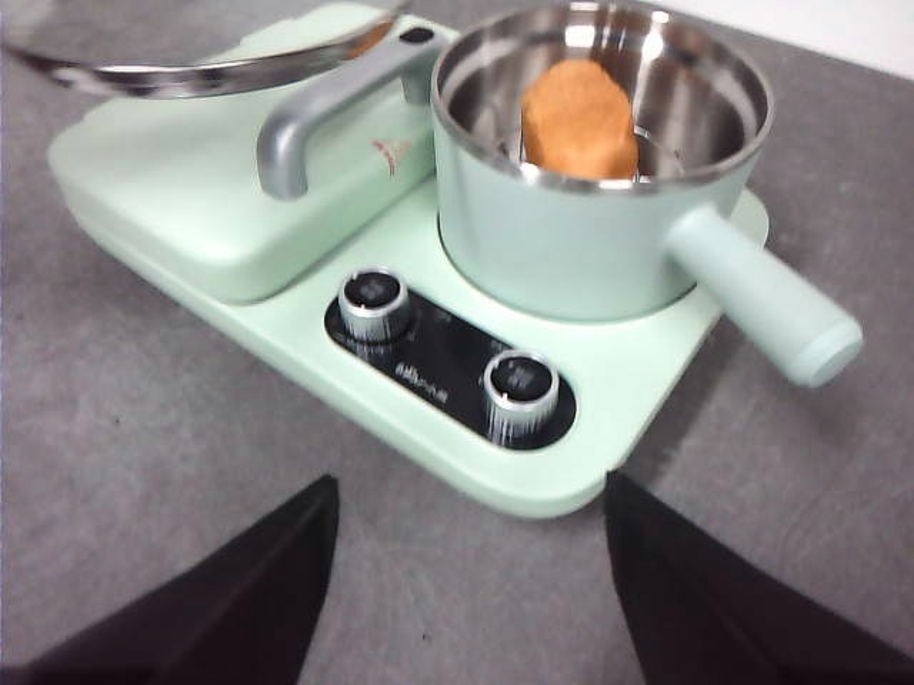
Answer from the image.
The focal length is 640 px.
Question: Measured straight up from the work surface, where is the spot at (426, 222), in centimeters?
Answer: 5.6 centimeters.

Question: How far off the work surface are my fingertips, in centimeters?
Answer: 18.5 centimeters.

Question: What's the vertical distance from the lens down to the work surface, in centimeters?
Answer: 29.9 centimeters.

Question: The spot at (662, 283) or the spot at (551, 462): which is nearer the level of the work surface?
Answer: The spot at (551, 462).

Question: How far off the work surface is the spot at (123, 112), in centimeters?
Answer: 9.1 centimeters.

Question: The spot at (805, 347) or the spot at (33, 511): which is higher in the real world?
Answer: The spot at (805, 347).

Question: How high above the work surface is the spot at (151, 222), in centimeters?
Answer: 8.5 centimeters.

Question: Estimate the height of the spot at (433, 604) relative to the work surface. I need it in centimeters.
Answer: 0.0 centimeters.

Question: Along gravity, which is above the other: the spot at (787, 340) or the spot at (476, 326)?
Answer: The spot at (787, 340).

